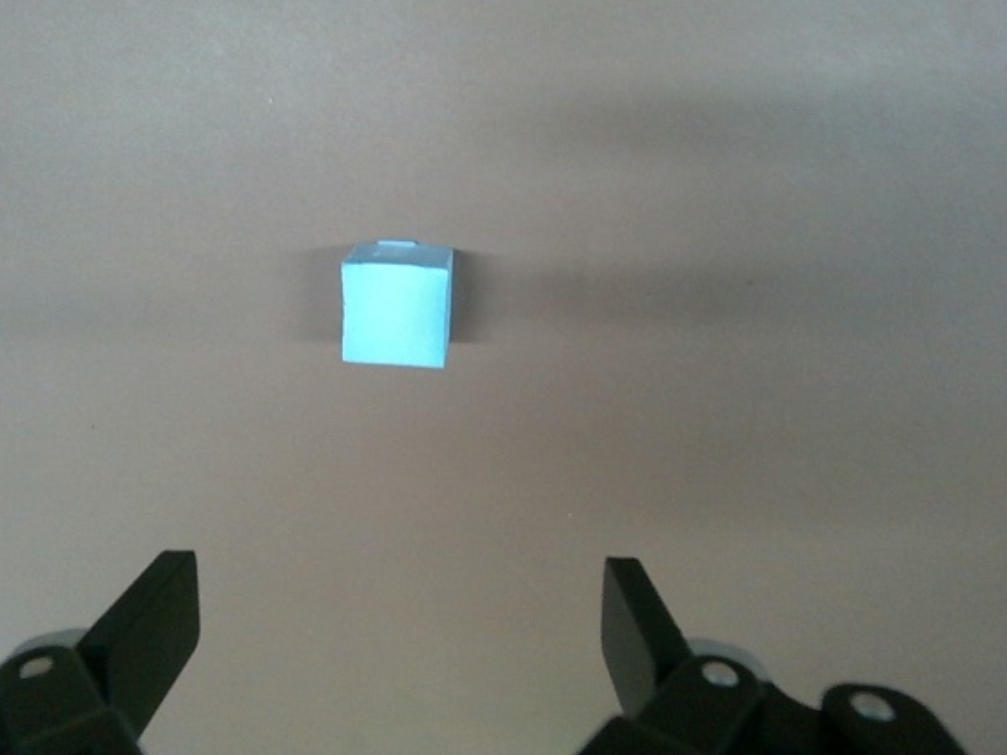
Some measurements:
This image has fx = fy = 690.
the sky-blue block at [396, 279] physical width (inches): 2.4
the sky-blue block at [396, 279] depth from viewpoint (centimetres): 38.5
